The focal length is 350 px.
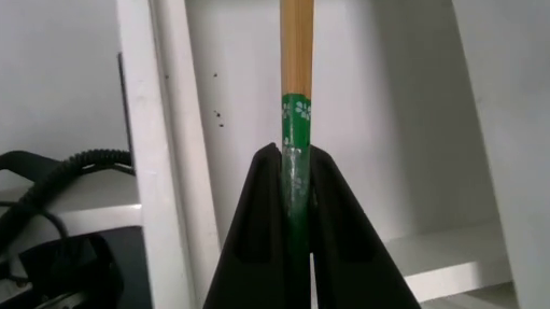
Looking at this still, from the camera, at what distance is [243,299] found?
0.070 metres

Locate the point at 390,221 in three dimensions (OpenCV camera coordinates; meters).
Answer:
(0.117, 0.069, 0.356)

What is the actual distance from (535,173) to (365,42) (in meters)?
0.250

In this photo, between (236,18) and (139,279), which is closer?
(236,18)

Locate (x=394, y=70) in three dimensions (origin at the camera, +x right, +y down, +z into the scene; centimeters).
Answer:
(12.8, -9.1, 38.1)

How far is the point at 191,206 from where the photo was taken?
20.4cm

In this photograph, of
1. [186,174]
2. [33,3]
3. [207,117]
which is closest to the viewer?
[186,174]

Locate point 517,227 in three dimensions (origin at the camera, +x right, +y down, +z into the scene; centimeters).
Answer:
(12.6, 3.8, 18.1)

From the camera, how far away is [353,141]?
0.362m

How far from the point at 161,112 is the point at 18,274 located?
43.1cm

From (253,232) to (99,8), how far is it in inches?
30.87

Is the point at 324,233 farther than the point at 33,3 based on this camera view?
No

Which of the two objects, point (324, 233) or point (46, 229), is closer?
point (324, 233)

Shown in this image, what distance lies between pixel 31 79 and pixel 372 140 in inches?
26.64

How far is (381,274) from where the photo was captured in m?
0.076

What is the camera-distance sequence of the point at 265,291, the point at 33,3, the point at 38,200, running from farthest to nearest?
1. the point at 33,3
2. the point at 38,200
3. the point at 265,291

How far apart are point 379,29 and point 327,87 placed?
91mm

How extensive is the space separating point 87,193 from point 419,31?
1.492ft

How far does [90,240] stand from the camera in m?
0.462

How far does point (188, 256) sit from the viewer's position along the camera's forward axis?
0.182 m

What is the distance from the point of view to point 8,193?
43.0 cm

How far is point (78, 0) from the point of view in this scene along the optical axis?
70.4 centimetres

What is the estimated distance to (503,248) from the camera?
252 mm
